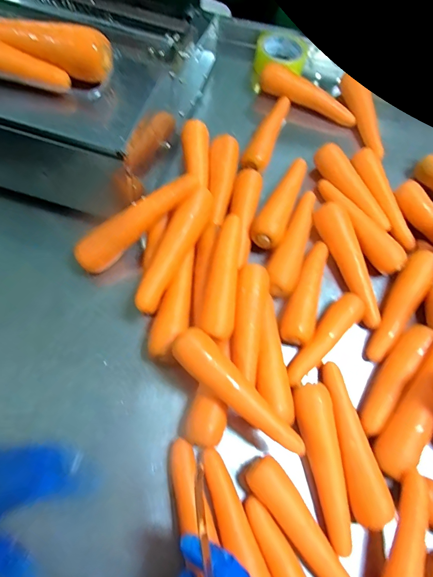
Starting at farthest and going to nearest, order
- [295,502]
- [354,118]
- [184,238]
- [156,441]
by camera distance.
[354,118] → [184,238] → [156,441] → [295,502]

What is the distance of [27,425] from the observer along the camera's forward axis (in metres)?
0.417

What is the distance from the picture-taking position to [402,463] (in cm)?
41.0

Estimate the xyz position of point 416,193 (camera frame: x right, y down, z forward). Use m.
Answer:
(0.325, -0.154, 0.568)

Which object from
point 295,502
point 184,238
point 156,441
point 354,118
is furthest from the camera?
point 354,118

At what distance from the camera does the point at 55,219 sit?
67.2 cm

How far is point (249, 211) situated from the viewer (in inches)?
21.42

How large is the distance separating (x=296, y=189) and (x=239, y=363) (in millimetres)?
310

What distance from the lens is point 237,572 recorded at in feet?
0.968

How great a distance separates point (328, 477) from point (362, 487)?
0.038m

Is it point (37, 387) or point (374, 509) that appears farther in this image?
point (37, 387)

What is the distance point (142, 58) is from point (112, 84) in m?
0.058

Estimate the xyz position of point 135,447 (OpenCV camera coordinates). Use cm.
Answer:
(-9.9, 19.5, 43.0)

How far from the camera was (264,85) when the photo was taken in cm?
67.2

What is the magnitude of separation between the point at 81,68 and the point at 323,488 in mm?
556

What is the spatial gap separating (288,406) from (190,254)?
0.241 meters

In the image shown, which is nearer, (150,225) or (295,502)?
(295,502)

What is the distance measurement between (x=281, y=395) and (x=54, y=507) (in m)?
0.285

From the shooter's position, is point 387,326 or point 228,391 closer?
point 228,391

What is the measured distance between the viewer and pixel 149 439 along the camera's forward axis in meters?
0.436

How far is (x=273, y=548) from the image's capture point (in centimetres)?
37.6

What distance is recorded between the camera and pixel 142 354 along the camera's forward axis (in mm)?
472

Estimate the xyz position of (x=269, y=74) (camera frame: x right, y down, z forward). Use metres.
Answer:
(0.099, -0.401, 0.656)
